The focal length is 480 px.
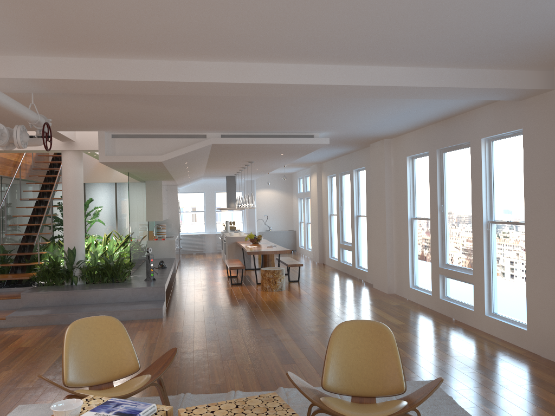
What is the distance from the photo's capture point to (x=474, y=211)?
5949mm

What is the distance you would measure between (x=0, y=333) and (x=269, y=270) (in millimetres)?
4369

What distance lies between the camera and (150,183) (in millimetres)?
11682

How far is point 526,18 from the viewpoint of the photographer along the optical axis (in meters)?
3.22

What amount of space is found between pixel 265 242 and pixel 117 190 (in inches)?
158

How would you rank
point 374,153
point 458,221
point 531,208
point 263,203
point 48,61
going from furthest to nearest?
point 263,203 > point 374,153 > point 458,221 > point 531,208 > point 48,61

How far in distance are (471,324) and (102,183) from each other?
939 centimetres

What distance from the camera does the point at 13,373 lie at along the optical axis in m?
4.70

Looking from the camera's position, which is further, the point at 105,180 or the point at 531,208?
the point at 105,180

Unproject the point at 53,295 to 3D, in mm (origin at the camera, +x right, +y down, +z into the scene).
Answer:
(-3371, 1317, 7231)

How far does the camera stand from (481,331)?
584 cm

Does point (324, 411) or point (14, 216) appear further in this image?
point (14, 216)

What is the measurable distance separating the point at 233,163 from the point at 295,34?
7.12m

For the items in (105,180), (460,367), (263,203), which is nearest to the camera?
(460,367)

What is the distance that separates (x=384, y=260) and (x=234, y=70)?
5.43 meters

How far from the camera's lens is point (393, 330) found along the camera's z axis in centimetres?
598

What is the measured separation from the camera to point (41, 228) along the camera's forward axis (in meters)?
9.19

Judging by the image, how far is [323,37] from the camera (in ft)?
11.5

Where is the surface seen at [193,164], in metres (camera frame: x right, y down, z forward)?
(-1.63, -0.84, 9.27)

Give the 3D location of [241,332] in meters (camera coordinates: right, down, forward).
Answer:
(-0.45, 1.56, 6.05)

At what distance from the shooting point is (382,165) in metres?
8.49

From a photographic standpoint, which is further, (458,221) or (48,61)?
(458,221)

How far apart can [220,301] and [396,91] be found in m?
4.92
